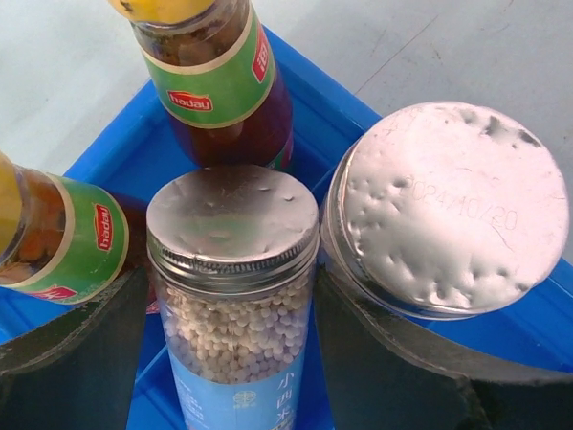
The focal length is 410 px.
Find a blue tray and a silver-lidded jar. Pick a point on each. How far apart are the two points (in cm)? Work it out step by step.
Blue tray: at (563, 330), depth ≈ 19.1 cm
Silver-lidded jar: at (446, 224), depth ≈ 10.4 cm
Gap across the image ≈ 11.2 cm
Depth gap = 19.1 - 10.4 = 8.7 cm
Total distance = √(gap across the image² + depth gap²) = √(11.2² + 8.7²) = 14.2 cm
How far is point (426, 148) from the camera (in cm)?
10.7
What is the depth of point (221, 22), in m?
0.102
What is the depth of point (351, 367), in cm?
10.1
